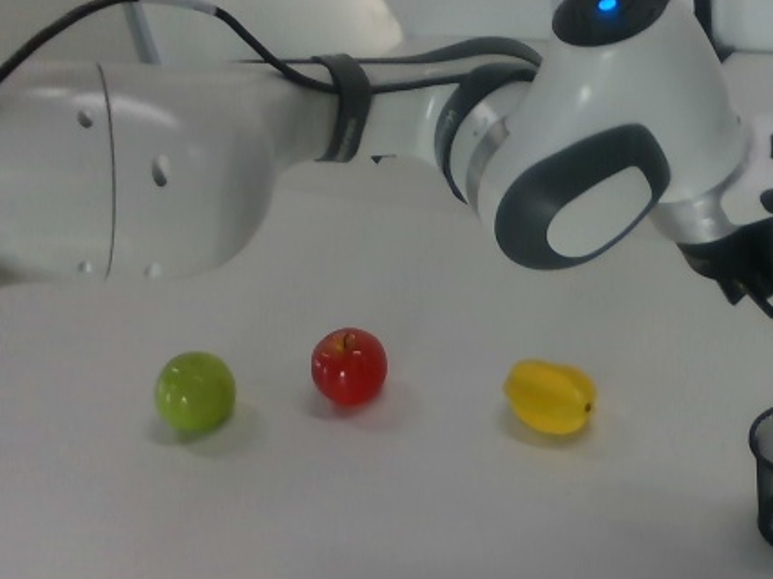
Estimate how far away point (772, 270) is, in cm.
77.7
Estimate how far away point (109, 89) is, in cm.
52.6
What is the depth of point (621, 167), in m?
0.634
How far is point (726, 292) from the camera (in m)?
0.895
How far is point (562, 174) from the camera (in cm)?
63.1
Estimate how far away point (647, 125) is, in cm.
64.2
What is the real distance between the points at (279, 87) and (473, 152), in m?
0.120
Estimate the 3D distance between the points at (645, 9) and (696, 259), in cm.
21.0
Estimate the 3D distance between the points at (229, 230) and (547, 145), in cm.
18.7
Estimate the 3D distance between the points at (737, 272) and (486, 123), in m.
0.217
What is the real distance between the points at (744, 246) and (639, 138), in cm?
14.9
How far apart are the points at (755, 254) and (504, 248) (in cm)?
19.5
